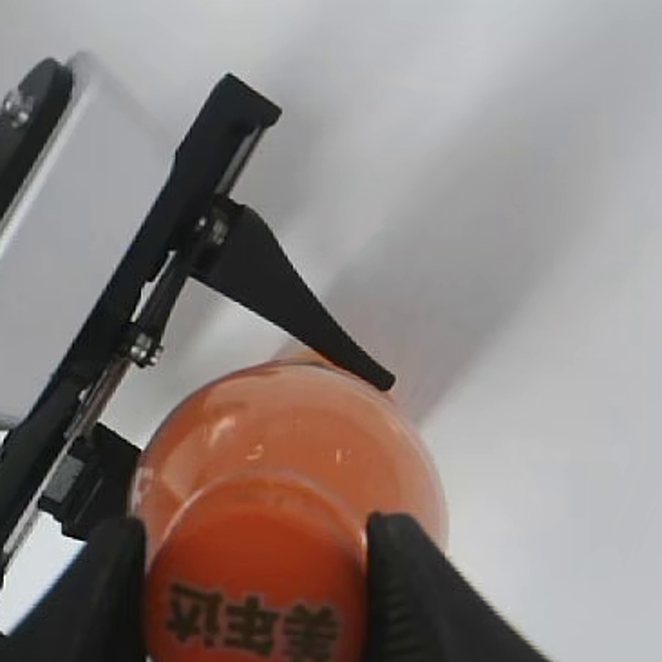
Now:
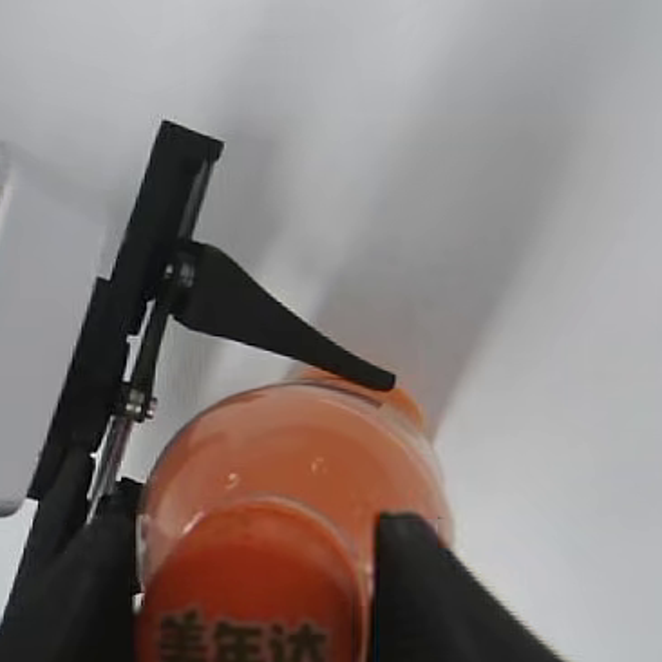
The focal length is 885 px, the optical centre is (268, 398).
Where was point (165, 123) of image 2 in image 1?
[229, 77]
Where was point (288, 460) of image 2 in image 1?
[314, 435]
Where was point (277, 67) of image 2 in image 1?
[337, 49]
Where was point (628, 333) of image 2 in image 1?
[618, 388]
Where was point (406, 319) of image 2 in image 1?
[408, 327]
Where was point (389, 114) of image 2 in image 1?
[437, 122]
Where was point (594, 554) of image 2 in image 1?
[538, 593]
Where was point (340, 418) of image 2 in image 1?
[365, 406]
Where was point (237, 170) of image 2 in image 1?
[274, 143]
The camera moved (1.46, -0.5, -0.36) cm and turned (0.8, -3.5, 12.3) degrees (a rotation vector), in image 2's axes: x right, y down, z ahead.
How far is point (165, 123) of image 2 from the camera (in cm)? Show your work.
Match in image 1: (229, 77)
Lens distortion: small
Corrected for the turn = (229, 77) rotated by (-0.8, 3.5, -12.3) degrees = (217, 102)
Parallax in x = 217 − 165 = 52 px
Pixels from centre = 217 − 268 = -51 px
Depth = (focal length × move right − pixels from centre × move ahead) / parallax = (885 × 1.46 − (-51) × (-0.36)) / 52 = (1292.1 − 18.36) / 52 = 1273.74 / 52 = 24.5 cm
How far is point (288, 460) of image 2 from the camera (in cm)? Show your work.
Match in image 1: (314, 435)
Lens distortion: small
Corrected for the turn = (314, 435) rotated by (-0.8, 3.5, -12.3) degrees = (376, 431)
Parallax in x = 376 − 288 = 88 px
Pixels from centre = 376 − 268 = 108 px
Depth = (focal length × move right − pixels from centre × move ahead) / parallax = (885 × 1.46 − 108 × (-0.36)) / 88 = (1292.1 − (-38.88)) / 88 = 1330.98 / 88 = 15.1 cm
